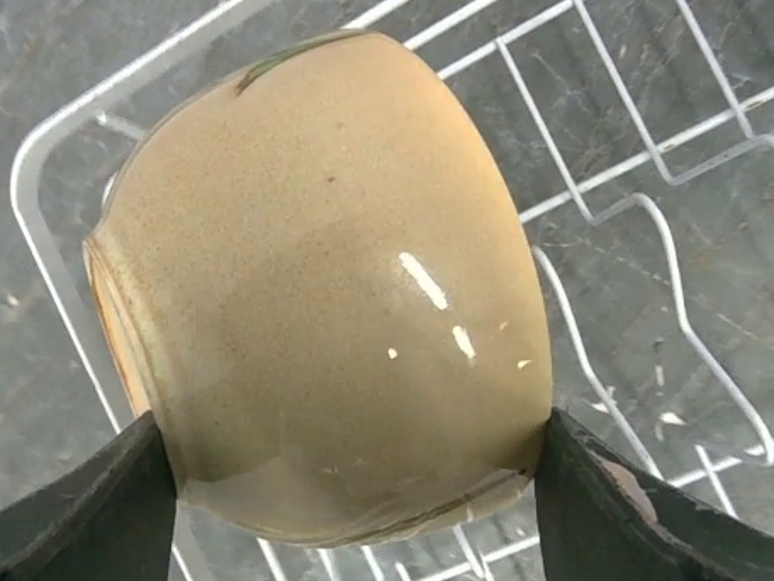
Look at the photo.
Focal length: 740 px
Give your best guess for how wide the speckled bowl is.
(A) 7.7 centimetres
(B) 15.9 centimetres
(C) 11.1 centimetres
(A)
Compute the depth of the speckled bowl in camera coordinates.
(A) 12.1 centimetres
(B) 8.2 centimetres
(A)
